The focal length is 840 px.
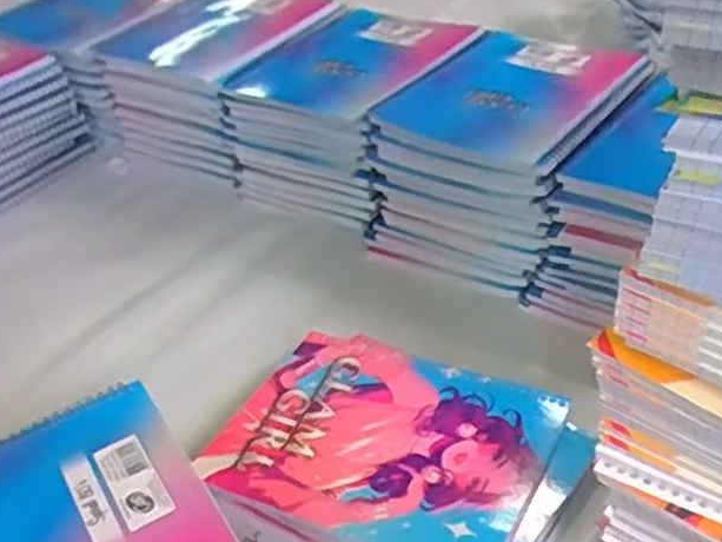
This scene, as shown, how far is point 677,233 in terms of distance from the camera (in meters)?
0.279

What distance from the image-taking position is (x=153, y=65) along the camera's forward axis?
974 millimetres

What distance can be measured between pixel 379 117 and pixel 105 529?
0.390m

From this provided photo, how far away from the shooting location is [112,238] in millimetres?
836

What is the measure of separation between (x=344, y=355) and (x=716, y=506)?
301mm

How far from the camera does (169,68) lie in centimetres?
99.4

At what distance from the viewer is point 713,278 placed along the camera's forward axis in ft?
0.931

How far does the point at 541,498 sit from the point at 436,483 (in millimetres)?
62

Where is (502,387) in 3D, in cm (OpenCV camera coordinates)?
(9.4, 7.7, 54.6)

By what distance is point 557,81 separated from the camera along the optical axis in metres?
0.716

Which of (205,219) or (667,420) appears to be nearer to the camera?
(667,420)

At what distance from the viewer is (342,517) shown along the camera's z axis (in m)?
0.476

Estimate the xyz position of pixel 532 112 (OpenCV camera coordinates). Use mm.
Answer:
(139, -127, 672)

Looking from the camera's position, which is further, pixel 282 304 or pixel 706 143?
pixel 282 304

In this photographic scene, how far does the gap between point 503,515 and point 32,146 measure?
65.8cm

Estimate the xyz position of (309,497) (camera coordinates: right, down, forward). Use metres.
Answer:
(-0.030, 0.133, 0.491)

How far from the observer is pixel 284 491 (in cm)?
49.8

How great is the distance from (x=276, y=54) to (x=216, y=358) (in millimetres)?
317

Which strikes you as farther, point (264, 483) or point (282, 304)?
point (282, 304)

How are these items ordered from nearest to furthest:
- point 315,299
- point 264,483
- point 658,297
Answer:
point 658,297 → point 264,483 → point 315,299

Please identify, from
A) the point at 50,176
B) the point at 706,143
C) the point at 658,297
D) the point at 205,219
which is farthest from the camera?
the point at 50,176

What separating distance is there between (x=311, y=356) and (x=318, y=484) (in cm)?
12.1

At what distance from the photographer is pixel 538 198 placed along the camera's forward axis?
60.0cm
